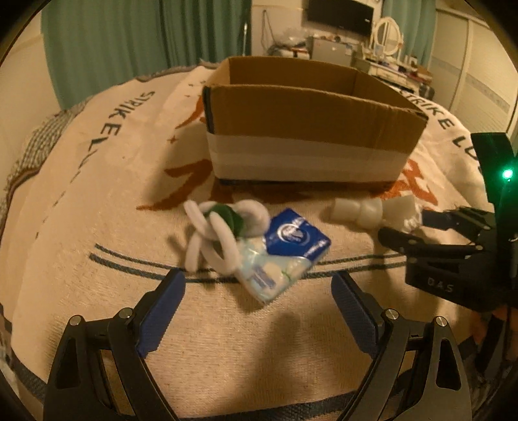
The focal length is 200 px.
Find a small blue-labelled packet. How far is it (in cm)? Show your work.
Position in the image: (275, 259)
Edges: (263, 235), (299, 278)
Span in pixels = √((299 - 263)² + (278 - 235)²) = 56 px
Actual span ≈ 4.3 cm
Depth = focal length × actual span / span in pixels = 200 × 4.3 / 56 = 15.4 cm
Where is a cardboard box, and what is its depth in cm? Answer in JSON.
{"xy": [283, 119], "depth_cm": 13.4}
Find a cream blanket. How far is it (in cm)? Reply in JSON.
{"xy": [108, 228], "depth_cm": 14.2}
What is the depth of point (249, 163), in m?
0.17
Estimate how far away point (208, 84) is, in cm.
12.0
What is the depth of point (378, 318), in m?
0.07
